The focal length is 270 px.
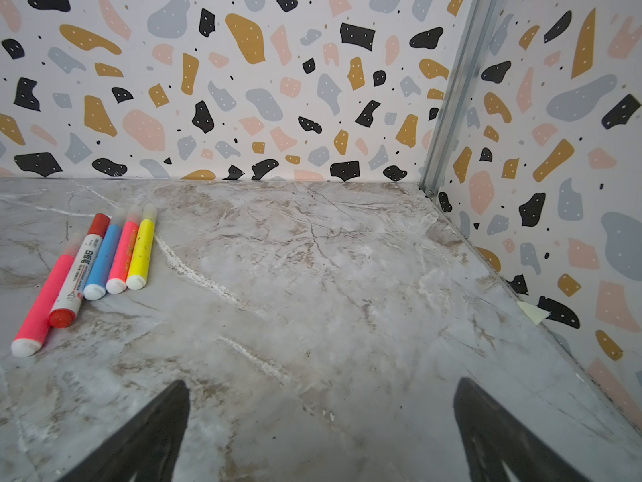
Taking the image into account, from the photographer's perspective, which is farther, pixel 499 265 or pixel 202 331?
pixel 499 265

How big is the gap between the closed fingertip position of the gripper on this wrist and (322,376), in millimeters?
121

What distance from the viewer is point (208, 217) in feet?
1.173

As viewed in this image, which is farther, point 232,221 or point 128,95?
point 128,95

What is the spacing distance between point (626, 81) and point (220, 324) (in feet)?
1.404

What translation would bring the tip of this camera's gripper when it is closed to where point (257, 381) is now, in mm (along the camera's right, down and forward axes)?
(-46, 47, 105)

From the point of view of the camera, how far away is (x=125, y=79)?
0.386 meters

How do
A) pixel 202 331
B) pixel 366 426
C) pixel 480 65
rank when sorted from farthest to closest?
1. pixel 480 65
2. pixel 202 331
3. pixel 366 426

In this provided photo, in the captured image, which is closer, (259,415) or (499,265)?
(259,415)

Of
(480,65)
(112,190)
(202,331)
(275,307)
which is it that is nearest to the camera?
(202,331)

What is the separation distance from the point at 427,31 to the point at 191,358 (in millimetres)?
499

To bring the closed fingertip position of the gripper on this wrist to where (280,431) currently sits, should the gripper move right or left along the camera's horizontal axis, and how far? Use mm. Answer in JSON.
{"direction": "left", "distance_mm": 26}

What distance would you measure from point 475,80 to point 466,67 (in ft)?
0.075

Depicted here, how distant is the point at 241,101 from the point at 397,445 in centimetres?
44.6

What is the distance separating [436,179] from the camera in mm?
517

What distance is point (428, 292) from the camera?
28.3cm

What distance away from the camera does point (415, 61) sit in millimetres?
423

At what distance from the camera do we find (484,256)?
41.8 cm

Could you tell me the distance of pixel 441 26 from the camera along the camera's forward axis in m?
0.402

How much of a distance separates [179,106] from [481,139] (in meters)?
0.469

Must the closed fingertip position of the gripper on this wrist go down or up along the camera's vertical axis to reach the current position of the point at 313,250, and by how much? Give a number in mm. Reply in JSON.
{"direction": "up", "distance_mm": 39}

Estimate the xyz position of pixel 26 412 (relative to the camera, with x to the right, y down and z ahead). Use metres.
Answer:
(-0.188, 0.103, 0.174)

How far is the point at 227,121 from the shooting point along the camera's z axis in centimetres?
43.4

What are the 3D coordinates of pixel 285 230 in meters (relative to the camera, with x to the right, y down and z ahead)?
(-0.045, -0.012, 0.348)

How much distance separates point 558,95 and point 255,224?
15.26 inches

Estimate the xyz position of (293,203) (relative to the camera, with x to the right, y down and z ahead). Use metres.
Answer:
(-0.041, -0.053, 0.403)

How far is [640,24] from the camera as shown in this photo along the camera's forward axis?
241 mm
